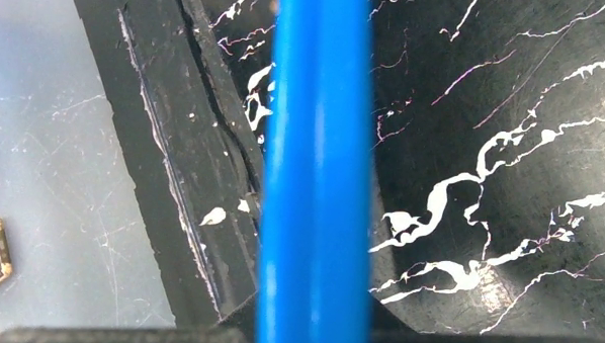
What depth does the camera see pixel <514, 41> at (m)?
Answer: 0.242 m
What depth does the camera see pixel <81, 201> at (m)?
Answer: 0.474 m
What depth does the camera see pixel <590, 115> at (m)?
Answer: 0.220 m
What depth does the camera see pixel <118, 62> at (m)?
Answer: 0.443 m
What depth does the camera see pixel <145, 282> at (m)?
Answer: 0.410 m
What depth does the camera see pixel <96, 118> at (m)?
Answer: 0.462 m
